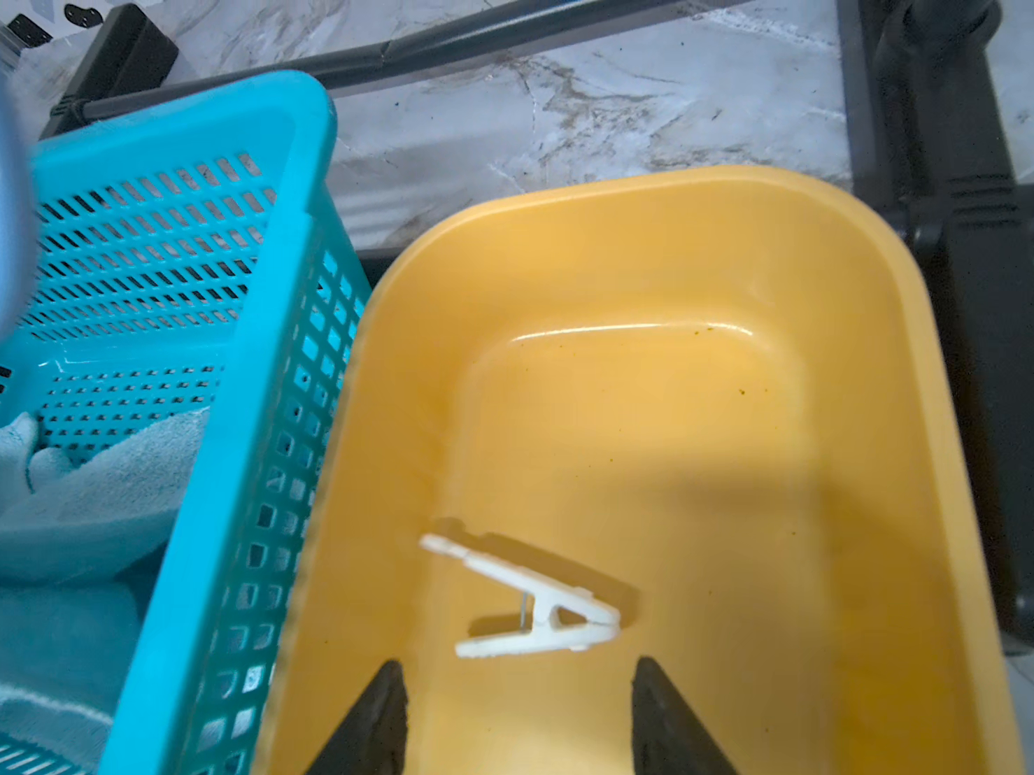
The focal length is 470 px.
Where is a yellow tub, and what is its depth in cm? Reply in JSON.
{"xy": [656, 408], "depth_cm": 18.3}
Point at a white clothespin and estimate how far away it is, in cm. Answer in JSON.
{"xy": [552, 622], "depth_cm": 16.7}
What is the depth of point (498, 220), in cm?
16.6
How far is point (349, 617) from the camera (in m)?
0.148
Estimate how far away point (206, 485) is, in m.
0.108
